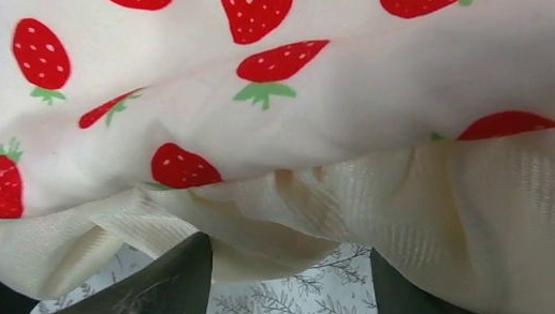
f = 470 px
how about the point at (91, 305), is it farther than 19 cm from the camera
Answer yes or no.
no
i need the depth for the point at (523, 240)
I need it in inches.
2.9 in
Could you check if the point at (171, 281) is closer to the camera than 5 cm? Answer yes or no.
no
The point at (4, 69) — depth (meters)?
0.117 m
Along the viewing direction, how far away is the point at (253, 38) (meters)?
0.098 m
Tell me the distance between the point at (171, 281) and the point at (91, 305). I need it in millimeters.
18 mm
